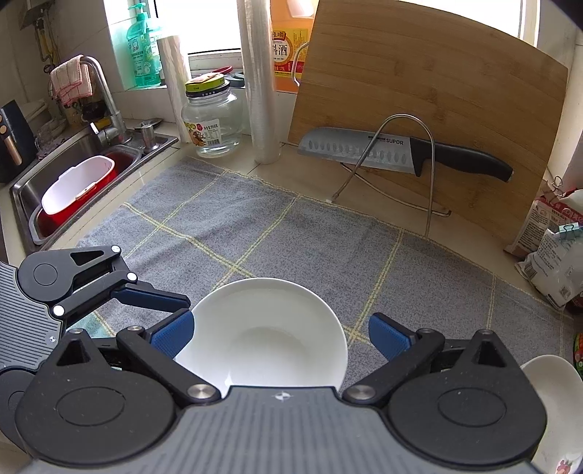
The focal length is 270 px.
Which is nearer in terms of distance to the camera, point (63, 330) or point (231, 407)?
point (231, 407)

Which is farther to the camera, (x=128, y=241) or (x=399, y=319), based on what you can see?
(x=128, y=241)

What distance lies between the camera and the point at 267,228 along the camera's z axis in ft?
1.160

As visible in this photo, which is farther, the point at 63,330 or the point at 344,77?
the point at 344,77

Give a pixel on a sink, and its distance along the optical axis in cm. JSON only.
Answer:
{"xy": [73, 182], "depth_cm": 53.1}

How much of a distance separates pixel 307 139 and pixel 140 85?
646 millimetres

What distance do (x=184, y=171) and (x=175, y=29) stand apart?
20.55 inches

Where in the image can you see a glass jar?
[211,120]

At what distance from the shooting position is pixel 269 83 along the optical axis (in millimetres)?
353

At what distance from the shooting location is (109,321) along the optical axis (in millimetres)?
270

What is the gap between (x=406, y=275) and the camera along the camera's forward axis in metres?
0.293

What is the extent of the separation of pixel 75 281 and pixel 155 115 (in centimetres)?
71.1

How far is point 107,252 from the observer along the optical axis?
0.168 m

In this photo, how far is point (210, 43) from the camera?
554mm

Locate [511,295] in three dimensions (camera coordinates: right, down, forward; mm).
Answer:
(299, 59, 256)

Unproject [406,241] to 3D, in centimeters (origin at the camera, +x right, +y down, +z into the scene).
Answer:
(16.1, -1.1, 32.5)

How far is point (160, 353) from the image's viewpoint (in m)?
0.072

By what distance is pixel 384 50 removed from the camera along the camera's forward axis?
0.840 feet

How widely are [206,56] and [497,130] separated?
67.9cm
